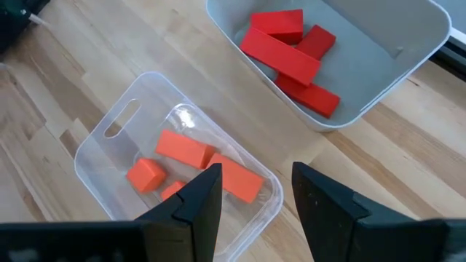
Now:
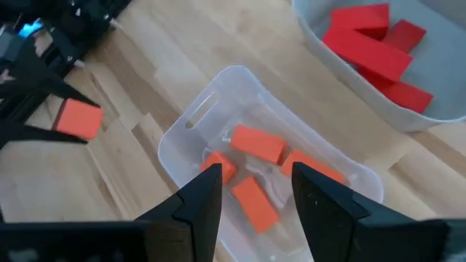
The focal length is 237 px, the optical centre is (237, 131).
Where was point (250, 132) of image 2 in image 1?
[174, 138]
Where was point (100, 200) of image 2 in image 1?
[26, 214]
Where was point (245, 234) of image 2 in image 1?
hidden
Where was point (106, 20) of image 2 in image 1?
[25, 15]
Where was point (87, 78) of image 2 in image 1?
[6, 81]
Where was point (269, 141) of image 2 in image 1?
[192, 146]
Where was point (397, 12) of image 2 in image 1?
[311, 18]
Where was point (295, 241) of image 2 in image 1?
[225, 241]
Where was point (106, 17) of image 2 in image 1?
[24, 11]
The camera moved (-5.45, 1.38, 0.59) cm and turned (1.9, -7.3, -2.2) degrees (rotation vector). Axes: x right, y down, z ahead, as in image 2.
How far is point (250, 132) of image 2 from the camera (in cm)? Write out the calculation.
In image 1: (174, 138)
Lens distortion: small
With the camera's turn undone = (174, 138) rotated by (-1.9, 7.3, 2.2) degrees = (205, 144)
Disparity in x = 205 - 250 = -45 px
Pixels from centre = 205 - 237 = -32 px
Depth = (focal length · move right - pixels from centre · move ahead) / disparity = (237 · (-5.45) - (-32) · 0.59) / (-45) = (-1291.65 - (-18.88)) / (-45) = -1272.77 / (-45) = 28.3 cm
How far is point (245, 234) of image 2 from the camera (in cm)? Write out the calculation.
In image 1: hidden, so can't triangulate
Estimated depth ≈ 29.5 cm
